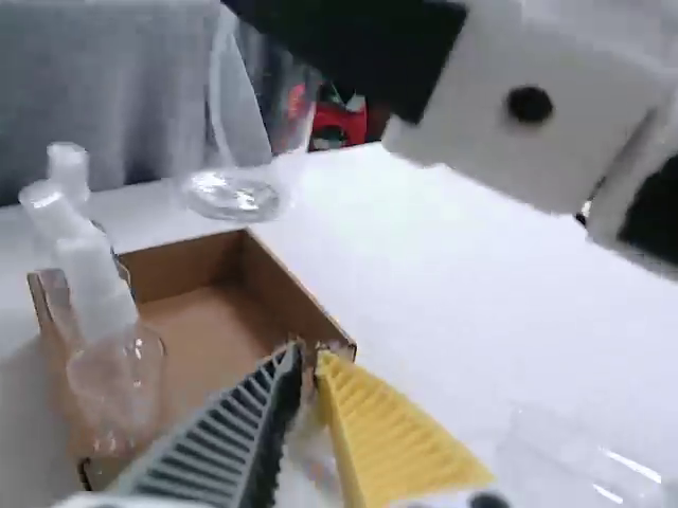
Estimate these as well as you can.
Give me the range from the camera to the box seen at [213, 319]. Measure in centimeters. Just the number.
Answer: 38.0
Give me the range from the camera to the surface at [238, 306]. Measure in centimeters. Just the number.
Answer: 39.5
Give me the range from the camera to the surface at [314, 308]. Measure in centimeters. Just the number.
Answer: 35.1
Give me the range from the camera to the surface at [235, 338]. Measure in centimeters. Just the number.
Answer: 36.7
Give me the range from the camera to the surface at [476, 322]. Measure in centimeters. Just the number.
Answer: 40.5
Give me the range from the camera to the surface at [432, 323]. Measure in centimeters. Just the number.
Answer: 40.0
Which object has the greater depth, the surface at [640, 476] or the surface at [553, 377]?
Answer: surface at [553, 377]
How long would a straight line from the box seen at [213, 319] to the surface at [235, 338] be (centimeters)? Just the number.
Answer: 2.7
